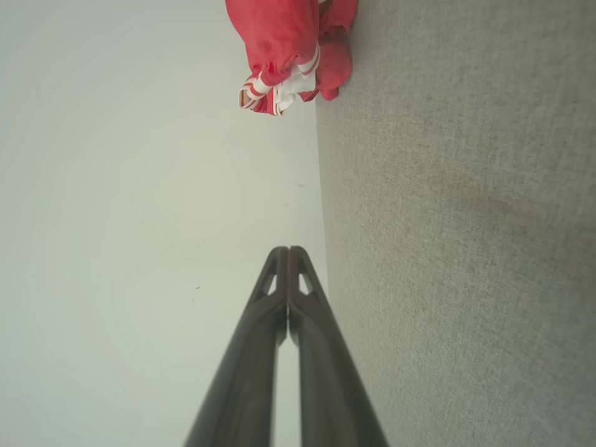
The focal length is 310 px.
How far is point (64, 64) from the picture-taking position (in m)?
0.44

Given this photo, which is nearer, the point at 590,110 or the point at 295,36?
the point at 590,110

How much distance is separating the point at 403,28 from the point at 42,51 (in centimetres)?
52.0

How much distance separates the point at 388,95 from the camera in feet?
0.58

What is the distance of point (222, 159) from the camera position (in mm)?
516

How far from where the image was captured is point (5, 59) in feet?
1.40

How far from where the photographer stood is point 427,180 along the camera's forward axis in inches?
5.87

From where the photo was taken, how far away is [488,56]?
0.11 metres

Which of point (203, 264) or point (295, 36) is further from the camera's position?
point (203, 264)

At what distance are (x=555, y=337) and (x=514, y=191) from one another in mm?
49

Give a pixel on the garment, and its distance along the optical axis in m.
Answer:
(287, 49), 0.181 m

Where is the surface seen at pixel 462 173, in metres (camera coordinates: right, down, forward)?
(0.067, -0.020, 0.125)

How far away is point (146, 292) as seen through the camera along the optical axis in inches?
22.13

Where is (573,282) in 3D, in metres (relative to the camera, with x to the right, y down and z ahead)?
(0.082, 0.017, 0.087)

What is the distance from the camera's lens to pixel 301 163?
54.0 cm

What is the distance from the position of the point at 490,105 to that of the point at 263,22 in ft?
0.45
